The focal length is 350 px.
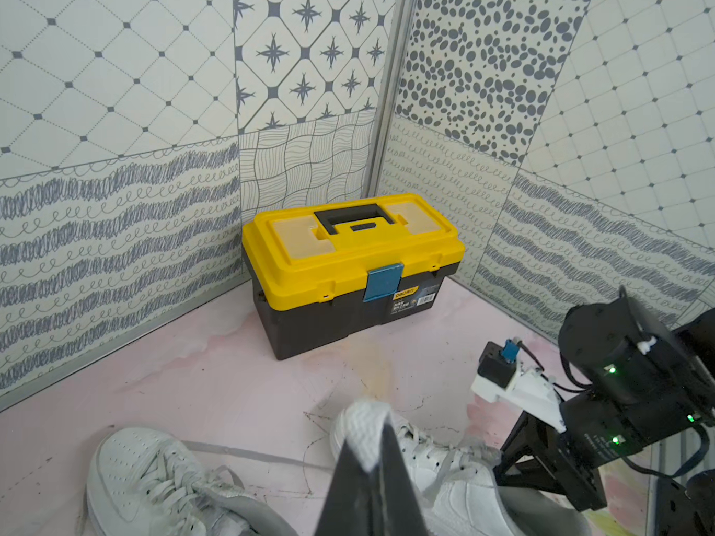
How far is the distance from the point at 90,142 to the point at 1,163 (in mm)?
82

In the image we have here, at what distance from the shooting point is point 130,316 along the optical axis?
0.583 metres

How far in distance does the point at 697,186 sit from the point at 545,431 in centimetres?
47.1

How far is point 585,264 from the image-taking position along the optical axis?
0.683m

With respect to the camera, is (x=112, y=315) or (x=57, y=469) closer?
(x=57, y=469)

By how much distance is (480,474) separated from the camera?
0.371m

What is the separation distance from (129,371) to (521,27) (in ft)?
2.706

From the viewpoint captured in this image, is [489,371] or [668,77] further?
[668,77]

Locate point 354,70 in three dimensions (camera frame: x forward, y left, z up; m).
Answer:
(0.706, 0.006, 0.382)

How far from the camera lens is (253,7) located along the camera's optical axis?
19.31 inches

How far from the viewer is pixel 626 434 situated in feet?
1.017

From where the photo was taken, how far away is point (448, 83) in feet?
2.361

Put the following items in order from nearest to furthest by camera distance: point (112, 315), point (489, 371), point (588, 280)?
1. point (489, 371)
2. point (112, 315)
3. point (588, 280)

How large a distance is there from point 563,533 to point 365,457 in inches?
15.44

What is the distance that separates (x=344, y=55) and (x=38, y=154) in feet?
1.662

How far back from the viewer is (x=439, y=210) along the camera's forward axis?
854 mm

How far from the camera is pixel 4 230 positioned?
40.3cm

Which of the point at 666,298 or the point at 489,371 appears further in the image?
the point at 666,298

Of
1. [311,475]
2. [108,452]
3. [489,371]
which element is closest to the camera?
[489,371]

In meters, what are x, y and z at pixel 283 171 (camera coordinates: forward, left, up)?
(0.688, 0.145, 0.180)

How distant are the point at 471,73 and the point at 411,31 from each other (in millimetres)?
165

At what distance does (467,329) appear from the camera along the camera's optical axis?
0.702m

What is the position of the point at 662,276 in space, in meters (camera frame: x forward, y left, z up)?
(0.608, -0.541, -0.012)
